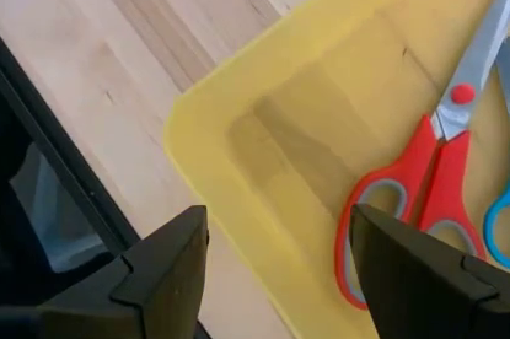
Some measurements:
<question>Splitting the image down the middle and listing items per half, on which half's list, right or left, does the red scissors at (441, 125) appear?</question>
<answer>right</answer>
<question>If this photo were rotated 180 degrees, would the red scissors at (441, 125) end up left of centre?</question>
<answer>yes</answer>
